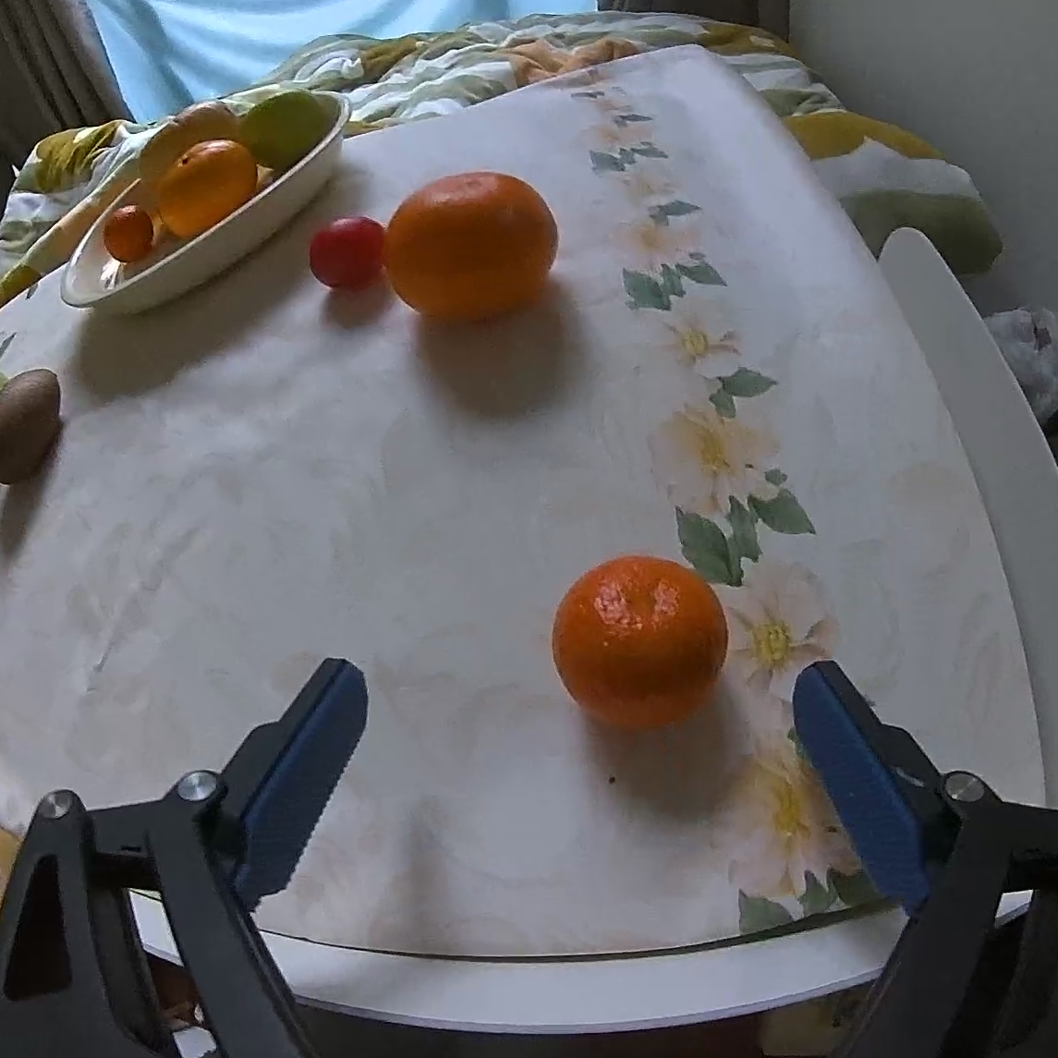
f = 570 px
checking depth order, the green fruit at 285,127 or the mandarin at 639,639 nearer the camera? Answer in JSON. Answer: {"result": "mandarin"}
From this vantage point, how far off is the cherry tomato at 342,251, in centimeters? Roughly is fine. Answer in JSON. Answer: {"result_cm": 19}
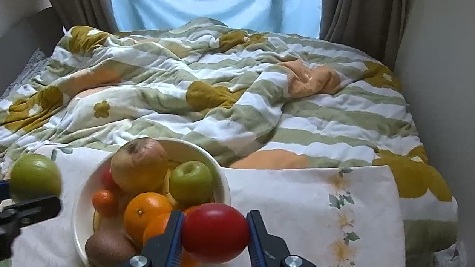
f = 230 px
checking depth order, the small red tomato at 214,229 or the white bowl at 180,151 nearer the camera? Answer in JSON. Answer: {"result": "small red tomato"}
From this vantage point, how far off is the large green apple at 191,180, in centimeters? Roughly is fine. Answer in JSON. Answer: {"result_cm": 24}
